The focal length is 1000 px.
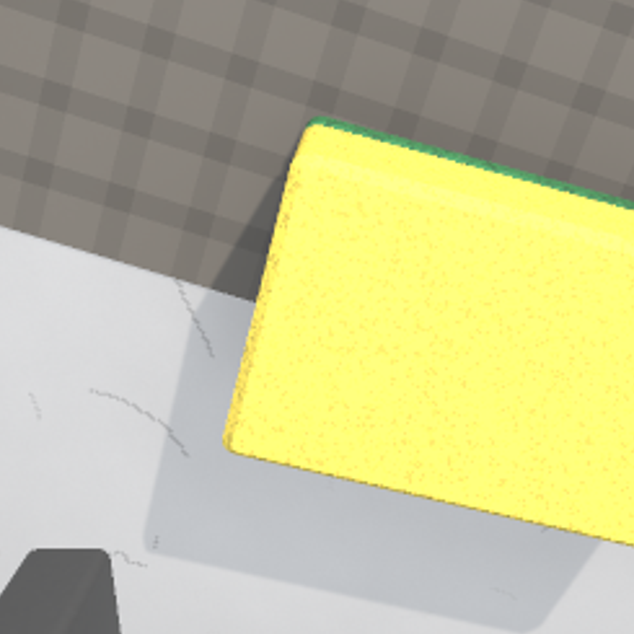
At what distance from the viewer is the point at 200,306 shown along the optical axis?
0.20 meters

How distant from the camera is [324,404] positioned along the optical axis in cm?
17.6

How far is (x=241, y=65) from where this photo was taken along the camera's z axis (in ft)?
0.59

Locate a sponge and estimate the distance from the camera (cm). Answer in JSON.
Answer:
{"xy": [503, 340], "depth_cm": 16.8}

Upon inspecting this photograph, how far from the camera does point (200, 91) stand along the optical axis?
0.602ft

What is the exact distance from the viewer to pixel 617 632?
0.751 feet
